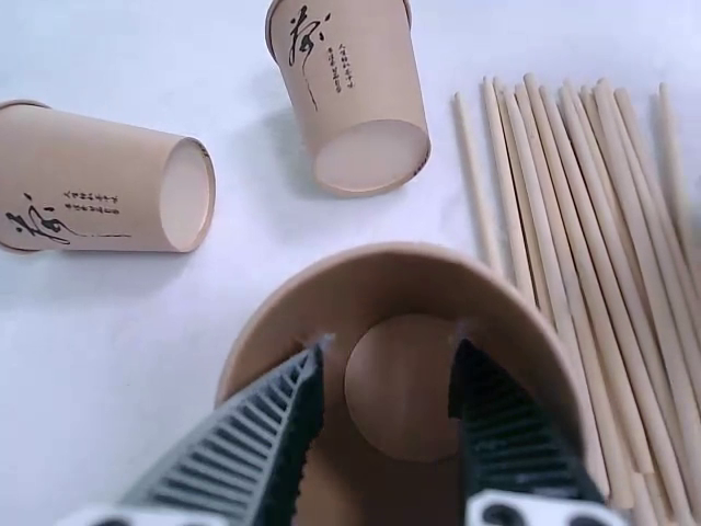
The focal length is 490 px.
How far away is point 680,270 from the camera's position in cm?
18.7

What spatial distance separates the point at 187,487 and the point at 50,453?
0.162 m

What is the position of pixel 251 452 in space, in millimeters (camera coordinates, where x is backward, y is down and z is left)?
(-92, 35, 19)

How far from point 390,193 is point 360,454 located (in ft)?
0.419

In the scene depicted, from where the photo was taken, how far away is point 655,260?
0.191 m

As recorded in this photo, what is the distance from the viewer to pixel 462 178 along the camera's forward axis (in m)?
0.235

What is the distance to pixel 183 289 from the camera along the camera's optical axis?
0.771 ft

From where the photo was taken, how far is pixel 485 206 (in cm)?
22.1

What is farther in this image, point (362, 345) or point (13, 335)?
point (13, 335)

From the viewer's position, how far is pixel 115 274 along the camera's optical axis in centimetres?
24.9

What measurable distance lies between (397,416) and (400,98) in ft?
0.413

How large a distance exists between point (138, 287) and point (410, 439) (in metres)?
0.155

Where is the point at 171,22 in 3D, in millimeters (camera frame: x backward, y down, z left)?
(-366, -178, 133)

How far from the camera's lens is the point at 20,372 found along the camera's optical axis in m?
0.230

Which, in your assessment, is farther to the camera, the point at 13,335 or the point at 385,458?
the point at 13,335

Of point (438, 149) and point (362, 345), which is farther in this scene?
point (438, 149)

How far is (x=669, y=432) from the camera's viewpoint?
161 mm

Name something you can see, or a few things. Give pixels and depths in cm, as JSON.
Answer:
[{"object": "upright cup", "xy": [405, 374], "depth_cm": 17.3}]
